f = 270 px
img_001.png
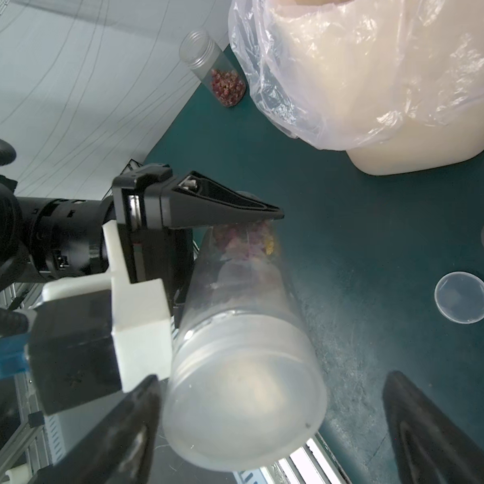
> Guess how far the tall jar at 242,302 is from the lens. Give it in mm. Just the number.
99
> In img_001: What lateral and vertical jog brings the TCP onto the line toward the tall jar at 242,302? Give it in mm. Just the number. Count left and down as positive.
(+11, -24)
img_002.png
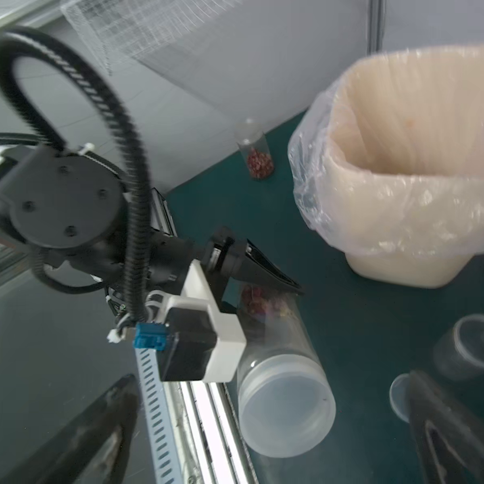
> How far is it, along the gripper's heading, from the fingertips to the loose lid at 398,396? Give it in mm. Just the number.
191
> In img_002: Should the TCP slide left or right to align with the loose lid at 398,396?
right
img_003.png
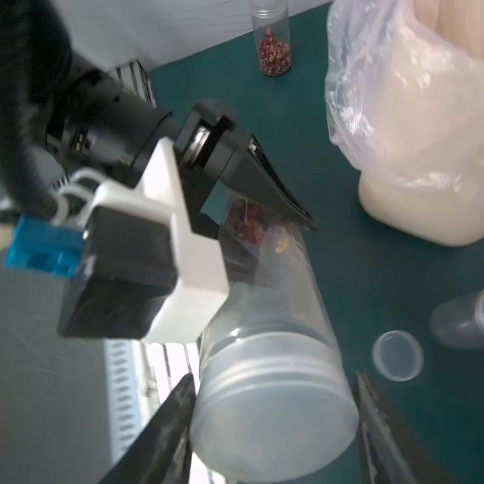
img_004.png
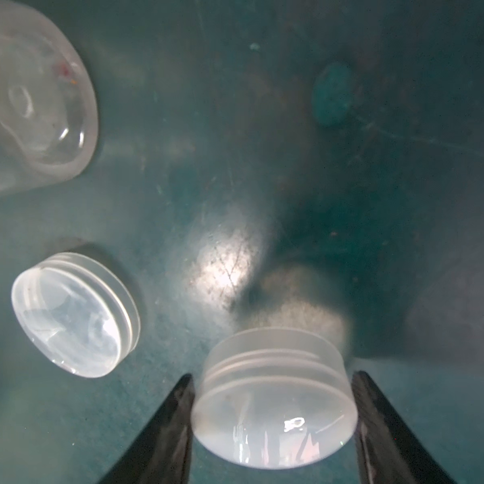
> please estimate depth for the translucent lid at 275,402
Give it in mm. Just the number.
77
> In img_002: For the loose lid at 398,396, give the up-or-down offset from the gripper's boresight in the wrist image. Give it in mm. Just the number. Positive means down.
+280
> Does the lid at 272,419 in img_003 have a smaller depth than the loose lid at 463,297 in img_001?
Yes.
